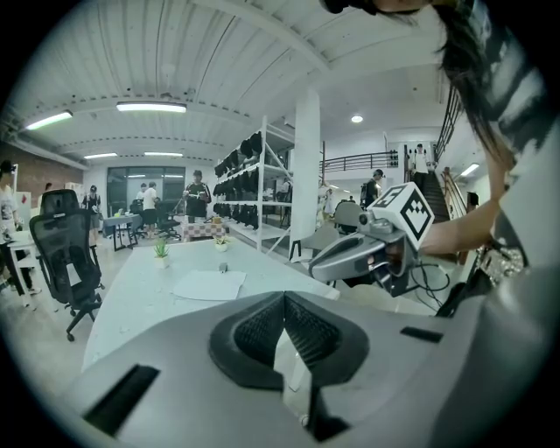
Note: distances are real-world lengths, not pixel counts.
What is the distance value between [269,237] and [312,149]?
4.064ft

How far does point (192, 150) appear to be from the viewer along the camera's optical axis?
4001 millimetres

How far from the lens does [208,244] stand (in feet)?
2.415

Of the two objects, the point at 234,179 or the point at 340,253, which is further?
the point at 234,179

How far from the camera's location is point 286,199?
1774 millimetres

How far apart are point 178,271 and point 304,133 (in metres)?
1.841

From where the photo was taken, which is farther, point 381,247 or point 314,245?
point 314,245

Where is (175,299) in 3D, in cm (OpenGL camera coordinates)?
(-28.5, -20.3, -27.3)

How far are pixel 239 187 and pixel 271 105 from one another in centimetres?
192.5

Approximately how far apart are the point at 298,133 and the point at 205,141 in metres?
3.659

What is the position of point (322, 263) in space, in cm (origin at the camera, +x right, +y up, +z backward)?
(5.6, -5.2, -16.9)

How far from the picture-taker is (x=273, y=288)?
15.21 inches

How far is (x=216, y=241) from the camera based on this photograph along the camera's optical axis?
0.629 meters

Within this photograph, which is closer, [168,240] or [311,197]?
[311,197]

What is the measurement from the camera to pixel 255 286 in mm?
389

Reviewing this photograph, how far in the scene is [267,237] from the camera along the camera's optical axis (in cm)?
160.2

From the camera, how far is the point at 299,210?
162.0cm

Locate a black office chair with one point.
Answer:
[63,254]
